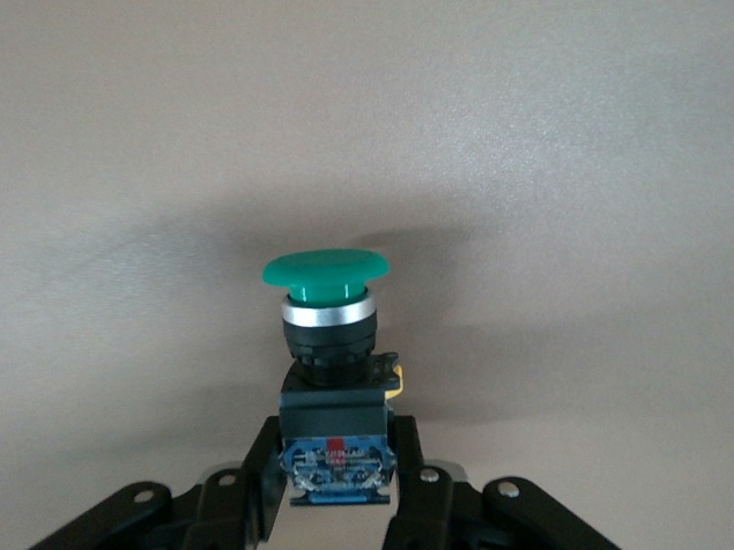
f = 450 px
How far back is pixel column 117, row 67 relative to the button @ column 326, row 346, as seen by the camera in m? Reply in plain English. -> Pixel column 117, row 67 is 0.027 metres farther back.
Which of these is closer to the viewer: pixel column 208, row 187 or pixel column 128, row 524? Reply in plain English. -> Pixel column 128, row 524 is nearer the lens.
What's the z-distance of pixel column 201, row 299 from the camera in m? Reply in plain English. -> Depth: 0.176 metres.
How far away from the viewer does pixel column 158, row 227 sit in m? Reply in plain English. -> Somewhere near 0.172 metres.
